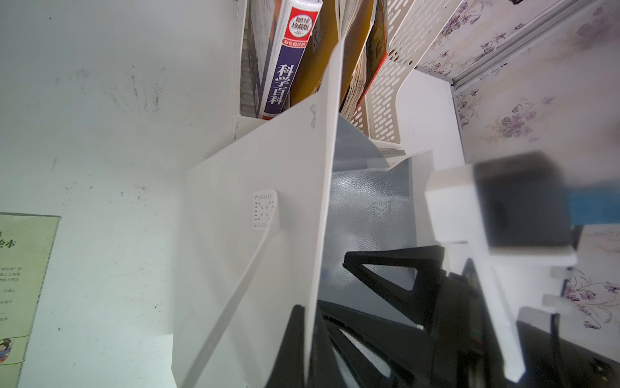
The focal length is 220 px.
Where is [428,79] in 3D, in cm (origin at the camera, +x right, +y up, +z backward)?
(38.8, 33.3, -69.1)

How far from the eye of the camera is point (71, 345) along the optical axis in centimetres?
27.0

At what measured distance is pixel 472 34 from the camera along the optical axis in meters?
0.629

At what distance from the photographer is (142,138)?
34.6 cm

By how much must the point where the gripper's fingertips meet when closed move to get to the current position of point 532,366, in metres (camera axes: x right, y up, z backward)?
(0.113, -0.031, -0.013)

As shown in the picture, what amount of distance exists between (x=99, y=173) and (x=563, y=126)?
1.012 meters

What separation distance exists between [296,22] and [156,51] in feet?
1.040

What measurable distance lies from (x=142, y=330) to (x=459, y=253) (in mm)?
389

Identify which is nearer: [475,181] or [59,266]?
[475,181]

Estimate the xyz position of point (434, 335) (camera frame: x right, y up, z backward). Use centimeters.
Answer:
(6.8, -7.2, -11.6)

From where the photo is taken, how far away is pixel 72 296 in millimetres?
280

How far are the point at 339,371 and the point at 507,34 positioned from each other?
942mm

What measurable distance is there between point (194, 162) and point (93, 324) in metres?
0.241

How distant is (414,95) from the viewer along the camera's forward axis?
64.7cm

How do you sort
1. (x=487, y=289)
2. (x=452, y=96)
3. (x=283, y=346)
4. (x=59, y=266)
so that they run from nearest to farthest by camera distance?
(x=283, y=346), (x=487, y=289), (x=59, y=266), (x=452, y=96)

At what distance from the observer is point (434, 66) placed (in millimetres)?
731

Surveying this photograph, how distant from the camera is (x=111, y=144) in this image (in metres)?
0.329

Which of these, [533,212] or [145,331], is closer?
[533,212]

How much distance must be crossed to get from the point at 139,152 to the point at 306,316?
38.1cm

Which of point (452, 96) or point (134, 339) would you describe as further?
point (452, 96)

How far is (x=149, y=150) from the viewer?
1.138ft

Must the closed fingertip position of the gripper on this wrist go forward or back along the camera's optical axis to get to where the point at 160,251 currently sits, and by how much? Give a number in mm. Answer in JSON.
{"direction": "forward", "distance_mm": 230}

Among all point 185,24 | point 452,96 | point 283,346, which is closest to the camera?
point 283,346

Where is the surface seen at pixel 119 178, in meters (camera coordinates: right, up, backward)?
(-0.277, 0.017, -0.324)

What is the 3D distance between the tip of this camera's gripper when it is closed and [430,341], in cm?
7.1

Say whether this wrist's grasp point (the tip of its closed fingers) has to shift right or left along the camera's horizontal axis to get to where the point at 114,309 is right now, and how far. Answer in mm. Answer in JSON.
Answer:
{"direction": "left", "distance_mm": 258}

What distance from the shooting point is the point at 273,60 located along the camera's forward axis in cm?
25.6
